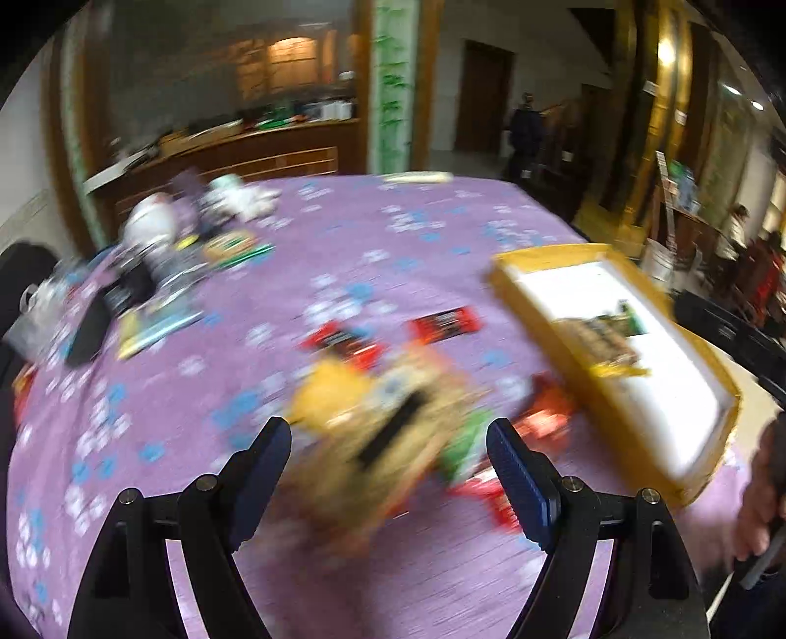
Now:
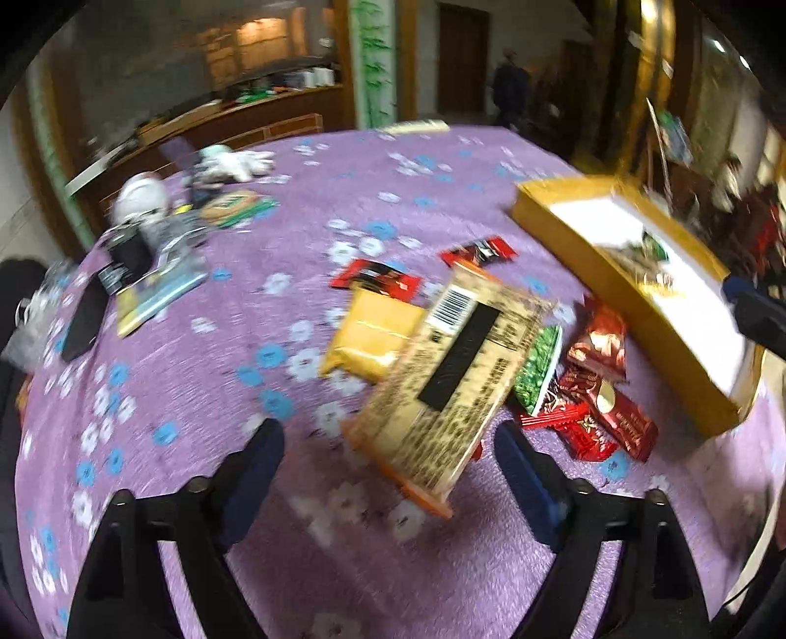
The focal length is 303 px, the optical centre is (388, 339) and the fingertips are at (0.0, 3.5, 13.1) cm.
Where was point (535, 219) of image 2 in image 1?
[507, 290]
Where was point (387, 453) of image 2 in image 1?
[321, 501]
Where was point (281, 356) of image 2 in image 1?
[253, 404]
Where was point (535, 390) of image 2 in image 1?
[458, 464]
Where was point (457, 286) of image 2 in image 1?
[403, 367]
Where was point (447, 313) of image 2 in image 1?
[392, 390]
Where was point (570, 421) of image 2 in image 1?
[492, 494]
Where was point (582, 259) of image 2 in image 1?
[546, 334]
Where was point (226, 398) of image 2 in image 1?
[204, 433]
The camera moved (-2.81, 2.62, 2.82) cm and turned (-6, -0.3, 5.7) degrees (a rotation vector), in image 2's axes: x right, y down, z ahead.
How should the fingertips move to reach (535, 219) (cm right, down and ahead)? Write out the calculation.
Match in image 1: (507, 290)
Lens distortion: too large to triangulate
Estimated depth ≈ 26.4 cm
Right of the camera ≈ 14.9 cm
Down from the camera ≈ -12.2 cm
From the fingertips = (right, down, depth) - fingertips = (14.9, -12.2, 26.4) - (0.0, 3.5, 13.1) = (14.9, -15.7, 13.3) cm
Would the fingertips close on that exact spot? no
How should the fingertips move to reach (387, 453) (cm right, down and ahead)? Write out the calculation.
Match in image 1: (321, 501)
Lens distortion: too large to triangulate
Estimated depth ≈ 12.9 cm
Right of the camera ≈ 0.0 cm
Down from the camera ≈ 5.1 cm
From the fingertips = (right, down, depth) - fingertips = (0.0, 5.1, 12.9) - (0.0, 3.5, 13.1) = (0.0, 1.6, -0.2) cm
Would the fingertips close on that exact spot? maybe
